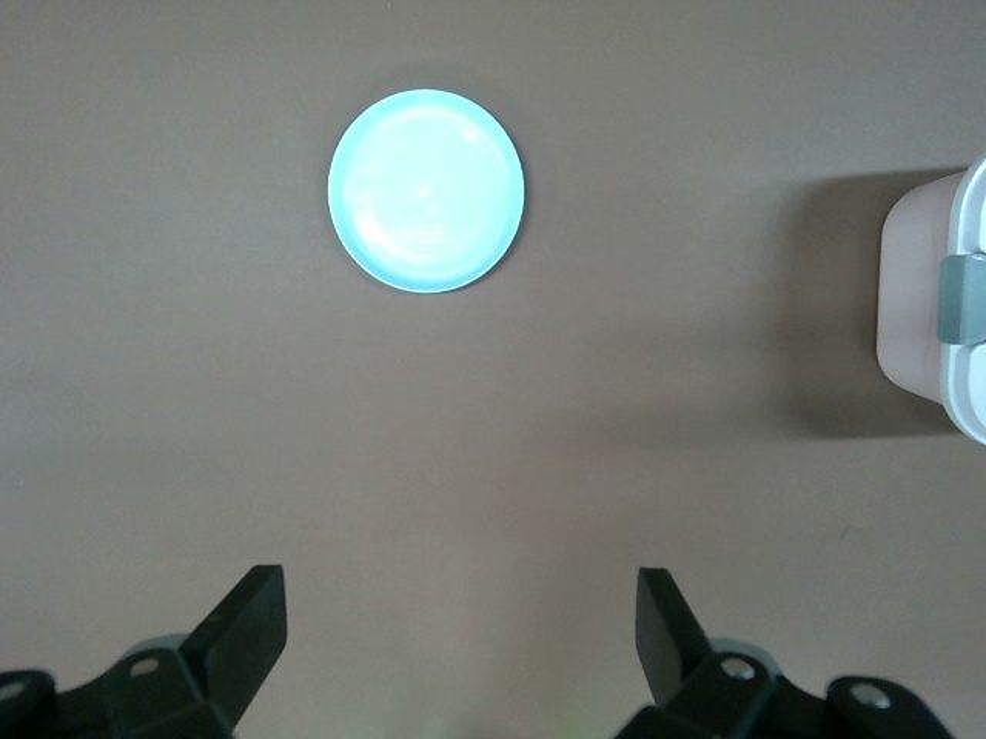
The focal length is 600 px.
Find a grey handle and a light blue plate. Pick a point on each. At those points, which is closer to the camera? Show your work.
Grey handle: pixel (963, 300), depth ≈ 42.3 cm
Light blue plate: pixel (429, 190), depth ≈ 56.6 cm
Comparison: 42.3 < 56.6
Closer to the camera: grey handle
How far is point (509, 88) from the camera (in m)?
0.56
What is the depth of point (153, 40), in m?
0.56
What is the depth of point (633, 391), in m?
0.60
